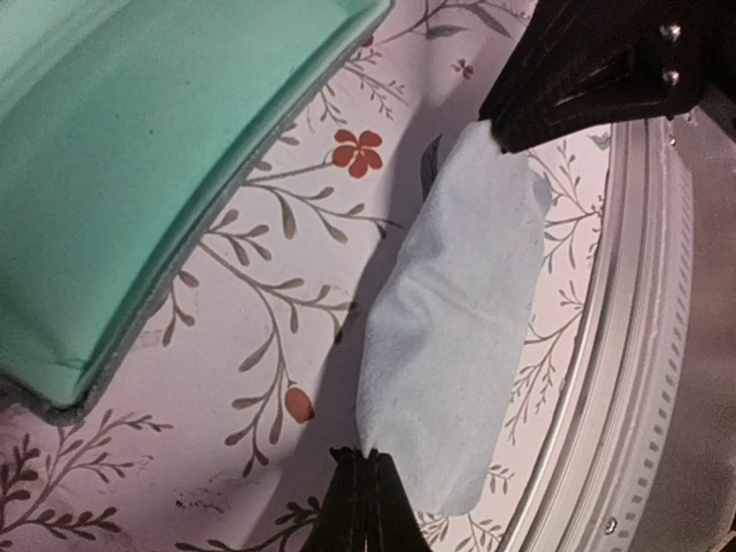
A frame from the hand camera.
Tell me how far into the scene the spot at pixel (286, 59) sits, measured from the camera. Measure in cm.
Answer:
11.1 cm
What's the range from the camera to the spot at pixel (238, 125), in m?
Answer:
0.103 m
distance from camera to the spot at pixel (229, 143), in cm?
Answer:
10.1 cm
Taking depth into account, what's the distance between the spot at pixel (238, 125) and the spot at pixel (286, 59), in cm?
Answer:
2.9 cm
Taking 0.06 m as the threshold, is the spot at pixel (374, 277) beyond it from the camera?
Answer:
yes
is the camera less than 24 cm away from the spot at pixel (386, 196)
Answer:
yes
